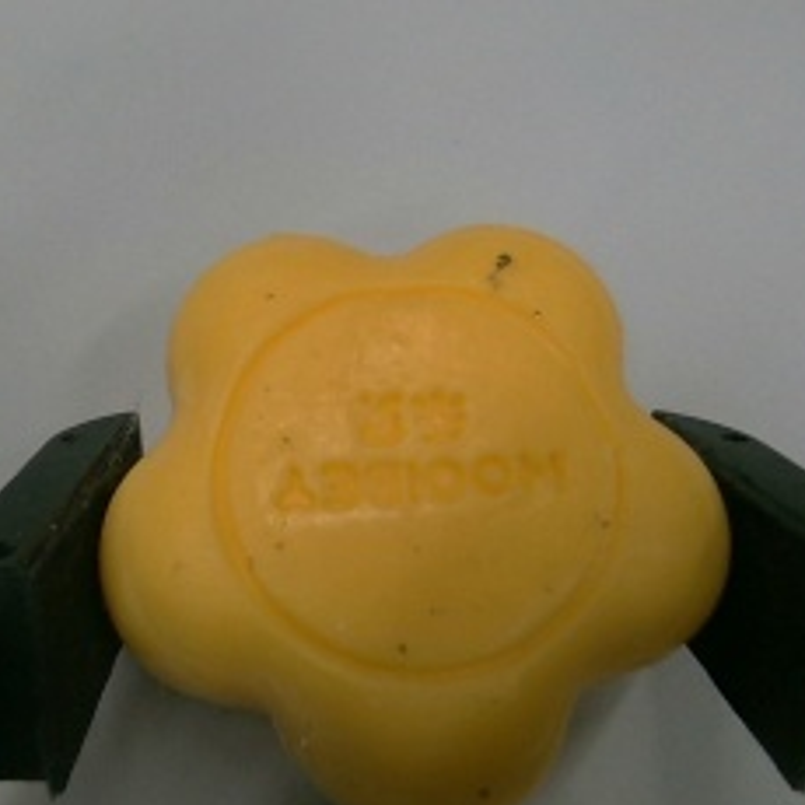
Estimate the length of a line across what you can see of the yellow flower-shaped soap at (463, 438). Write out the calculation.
Physical size ≈ 5.1 cm
Endpoints: (201, 695), (606, 299)
Apparent size = √((606 − 201)² + (695 − 299)²) = 566 px
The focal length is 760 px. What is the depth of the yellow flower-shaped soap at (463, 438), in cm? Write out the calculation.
Depth = focal length × physical size / apparent size = 760 × 5.1 / 566 = 6.8 cm
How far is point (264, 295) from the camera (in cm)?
6.9
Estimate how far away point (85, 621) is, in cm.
7.5
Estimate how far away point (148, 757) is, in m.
0.10
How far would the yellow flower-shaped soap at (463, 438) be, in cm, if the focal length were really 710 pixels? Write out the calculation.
Depth = focal length × physical size / apparent size = 710 × 5.1 / 566 = 6.4 cm
